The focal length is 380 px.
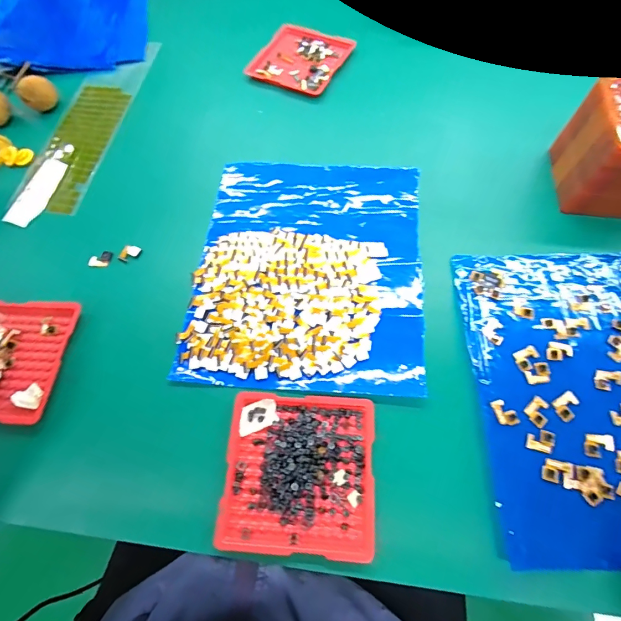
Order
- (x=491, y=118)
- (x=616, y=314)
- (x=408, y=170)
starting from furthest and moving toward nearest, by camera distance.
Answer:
(x=491, y=118), (x=408, y=170), (x=616, y=314)

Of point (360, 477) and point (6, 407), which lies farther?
point (6, 407)

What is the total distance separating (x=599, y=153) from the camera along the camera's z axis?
0.302 meters

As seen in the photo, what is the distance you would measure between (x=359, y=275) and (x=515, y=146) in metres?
0.236

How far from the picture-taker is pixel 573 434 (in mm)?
269

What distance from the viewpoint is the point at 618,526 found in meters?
0.245

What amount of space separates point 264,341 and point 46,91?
0.397m

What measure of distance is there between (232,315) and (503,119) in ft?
1.188

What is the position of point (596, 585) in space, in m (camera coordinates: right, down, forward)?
(0.174, 0.168, 0.233)

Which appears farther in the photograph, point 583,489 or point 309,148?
point 309,148

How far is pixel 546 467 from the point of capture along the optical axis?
26.1cm

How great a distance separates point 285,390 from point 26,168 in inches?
14.82

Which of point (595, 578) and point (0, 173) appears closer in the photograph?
point (595, 578)

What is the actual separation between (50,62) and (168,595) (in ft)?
1.955

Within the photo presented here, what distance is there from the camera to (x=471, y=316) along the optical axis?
1.009 ft

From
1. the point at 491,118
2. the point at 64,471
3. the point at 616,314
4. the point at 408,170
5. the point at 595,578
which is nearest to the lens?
the point at 595,578

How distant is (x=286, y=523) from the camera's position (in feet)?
0.823

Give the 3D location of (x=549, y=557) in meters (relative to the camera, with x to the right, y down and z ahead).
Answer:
(0.149, 0.154, 0.238)

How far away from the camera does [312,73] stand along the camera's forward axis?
0.444 m

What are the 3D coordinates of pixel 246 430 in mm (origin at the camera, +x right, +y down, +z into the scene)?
(-46, 87, 277)

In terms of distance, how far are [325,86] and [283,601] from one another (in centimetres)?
50.5

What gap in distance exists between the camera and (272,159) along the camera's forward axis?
403 mm

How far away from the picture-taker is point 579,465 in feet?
0.849
